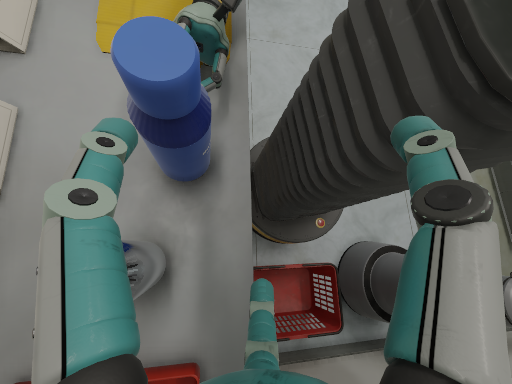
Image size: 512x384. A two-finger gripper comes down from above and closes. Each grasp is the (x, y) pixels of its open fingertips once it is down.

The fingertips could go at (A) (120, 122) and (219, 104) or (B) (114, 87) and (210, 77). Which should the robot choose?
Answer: B

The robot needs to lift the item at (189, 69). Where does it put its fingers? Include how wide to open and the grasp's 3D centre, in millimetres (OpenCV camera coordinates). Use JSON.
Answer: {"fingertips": [[112, 86], [211, 76]], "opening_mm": 90, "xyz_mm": [-87, -106, 215]}

